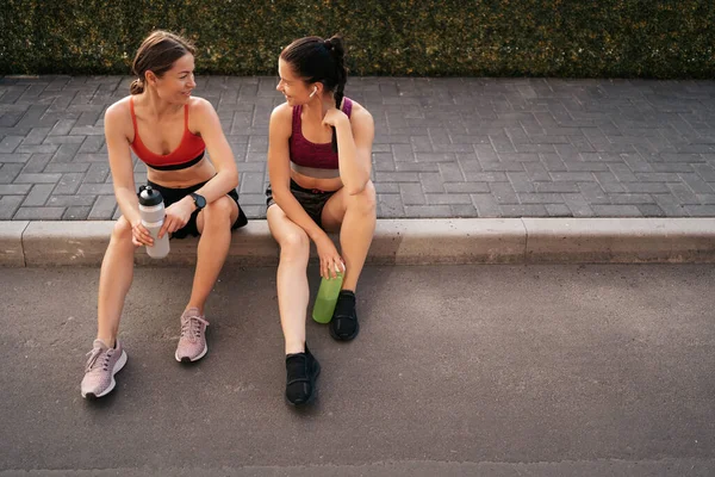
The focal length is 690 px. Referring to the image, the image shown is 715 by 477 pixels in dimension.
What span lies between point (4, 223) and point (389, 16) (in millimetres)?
3935

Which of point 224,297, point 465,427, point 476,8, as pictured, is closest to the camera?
point 465,427

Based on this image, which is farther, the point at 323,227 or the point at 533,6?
the point at 533,6

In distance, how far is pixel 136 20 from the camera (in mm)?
6469

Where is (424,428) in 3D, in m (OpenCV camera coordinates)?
(0.31, 0.88, 3.21)

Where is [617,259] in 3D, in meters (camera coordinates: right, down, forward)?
(1.67, 0.13, 4.43)

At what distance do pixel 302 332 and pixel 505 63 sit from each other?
4.33m

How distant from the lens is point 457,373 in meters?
3.54

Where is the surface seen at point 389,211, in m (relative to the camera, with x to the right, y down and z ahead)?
(0.21, -0.18, 4.59)

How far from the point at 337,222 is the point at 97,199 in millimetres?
1736

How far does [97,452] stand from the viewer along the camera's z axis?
304 centimetres

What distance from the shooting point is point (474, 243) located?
171 inches

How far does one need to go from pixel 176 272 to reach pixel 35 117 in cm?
249

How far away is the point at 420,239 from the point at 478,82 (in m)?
2.95

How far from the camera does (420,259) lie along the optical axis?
4.38 m

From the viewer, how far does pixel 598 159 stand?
17.5 ft

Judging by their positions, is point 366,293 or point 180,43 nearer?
point 180,43

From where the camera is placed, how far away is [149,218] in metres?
3.25

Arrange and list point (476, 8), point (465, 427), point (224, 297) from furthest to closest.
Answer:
point (476, 8) > point (224, 297) > point (465, 427)

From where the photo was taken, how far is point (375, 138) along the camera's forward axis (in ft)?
18.4

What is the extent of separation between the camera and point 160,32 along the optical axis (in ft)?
11.4

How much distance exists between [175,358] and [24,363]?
752 mm
